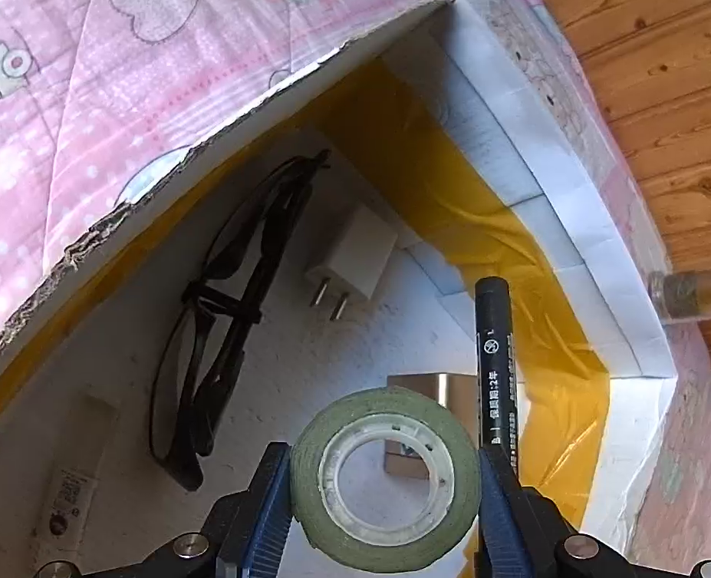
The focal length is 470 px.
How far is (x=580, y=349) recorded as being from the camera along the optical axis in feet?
0.80

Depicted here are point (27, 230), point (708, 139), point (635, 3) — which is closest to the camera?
point (27, 230)

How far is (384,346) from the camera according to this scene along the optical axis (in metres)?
0.25

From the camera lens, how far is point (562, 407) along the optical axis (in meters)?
0.26

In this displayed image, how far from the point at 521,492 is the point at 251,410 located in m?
0.14

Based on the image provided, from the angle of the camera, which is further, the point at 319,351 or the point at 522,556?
the point at 319,351

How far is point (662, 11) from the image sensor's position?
1.219 feet

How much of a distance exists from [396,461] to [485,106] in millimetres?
175

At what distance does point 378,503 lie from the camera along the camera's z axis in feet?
0.76

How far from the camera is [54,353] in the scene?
0.524 feet

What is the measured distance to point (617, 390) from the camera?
234 millimetres

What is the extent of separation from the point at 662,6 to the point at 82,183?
55.1 cm

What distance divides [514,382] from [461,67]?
0.12m

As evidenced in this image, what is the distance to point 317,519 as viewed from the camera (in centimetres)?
10.9

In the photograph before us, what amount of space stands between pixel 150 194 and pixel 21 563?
0.547 feet

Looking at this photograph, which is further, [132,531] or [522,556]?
[132,531]

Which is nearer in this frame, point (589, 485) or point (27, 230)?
point (27, 230)

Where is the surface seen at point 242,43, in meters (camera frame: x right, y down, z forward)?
(-0.064, -0.137, 0.234)

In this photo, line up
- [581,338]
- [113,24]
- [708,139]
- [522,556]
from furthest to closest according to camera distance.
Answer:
[708,139] → [581,338] → [113,24] → [522,556]

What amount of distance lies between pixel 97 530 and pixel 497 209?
0.23m

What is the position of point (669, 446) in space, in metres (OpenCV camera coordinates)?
(0.396, 0.191, 0.479)

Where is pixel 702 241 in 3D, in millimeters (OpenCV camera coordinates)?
(470, -77, 518)

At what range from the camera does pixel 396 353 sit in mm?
254
